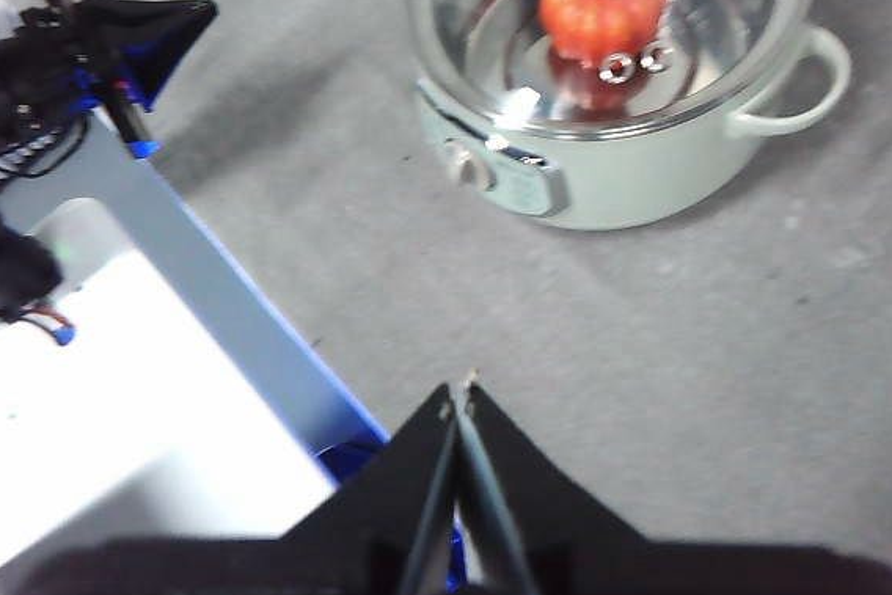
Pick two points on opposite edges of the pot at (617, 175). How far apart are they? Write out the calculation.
Real size ≈ 24.0 cm
Edge pixels: (418, 60), (851, 60)
Size in pixels = 851 - 418 = 433 px
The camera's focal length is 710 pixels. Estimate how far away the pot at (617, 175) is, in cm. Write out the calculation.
Depth = focal length · real size / size in pixels = 710 · 24.0 / 433 = 39.4 cm
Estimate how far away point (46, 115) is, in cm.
44.3
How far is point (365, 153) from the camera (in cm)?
56.8
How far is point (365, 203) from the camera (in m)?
0.550
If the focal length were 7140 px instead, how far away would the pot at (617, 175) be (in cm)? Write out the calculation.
Depth = focal length · real size / size in pixels = 7140 · 24.0 / 433 = 395.8 cm
